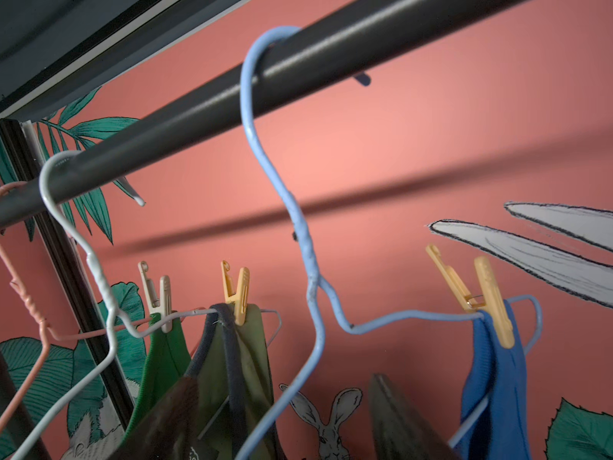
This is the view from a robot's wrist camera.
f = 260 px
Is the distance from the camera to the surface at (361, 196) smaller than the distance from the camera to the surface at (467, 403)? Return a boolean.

False

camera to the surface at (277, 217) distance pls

45.9 cm

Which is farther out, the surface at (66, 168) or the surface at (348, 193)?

The surface at (348, 193)

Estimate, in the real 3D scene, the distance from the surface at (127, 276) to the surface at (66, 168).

52.2 cm

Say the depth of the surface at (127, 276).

55.4 cm

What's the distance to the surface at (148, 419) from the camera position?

6.9 cm

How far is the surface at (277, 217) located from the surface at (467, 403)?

35.6 cm

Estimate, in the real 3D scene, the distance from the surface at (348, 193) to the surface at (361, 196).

2.1 cm

